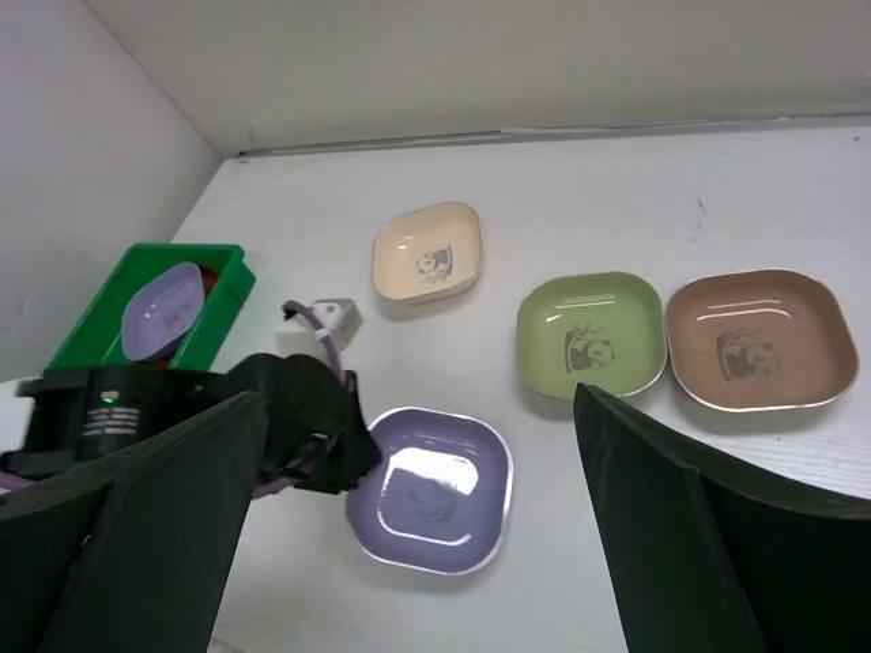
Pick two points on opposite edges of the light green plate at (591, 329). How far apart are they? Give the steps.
Physical size ≈ 14.6 cm
Edge pixels: (516, 341), (664, 330)
Size in the image = sqrt((664 - 516)^2 + (341 - 330)^2) = 148 px
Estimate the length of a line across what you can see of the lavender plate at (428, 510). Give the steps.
Physical size ≈ 14.5 cm
Edge pixels: (414, 568), (447, 414)
Size in the image = sqrt((447 - 414)^2 + (568 - 414)^2) = 157 px
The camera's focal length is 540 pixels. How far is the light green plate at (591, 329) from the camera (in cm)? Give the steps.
Distance = focal length * physical size / size in the image = 540 * 14.6 / 148 = 53.3 cm
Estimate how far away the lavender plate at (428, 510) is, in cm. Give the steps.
Distance = focal length * physical size / size in the image = 540 * 14.5 / 157 = 49.9 cm
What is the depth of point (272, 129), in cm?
96.0
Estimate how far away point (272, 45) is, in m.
0.802
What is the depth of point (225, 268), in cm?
73.3
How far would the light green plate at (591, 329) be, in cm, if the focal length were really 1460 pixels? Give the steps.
Distance = focal length * physical size / size in the image = 1460 * 14.6 / 148 = 144.0 cm
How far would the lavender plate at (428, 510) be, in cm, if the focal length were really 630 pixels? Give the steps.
Distance = focal length * physical size / size in the image = 630 * 14.5 / 157 = 58.2 cm
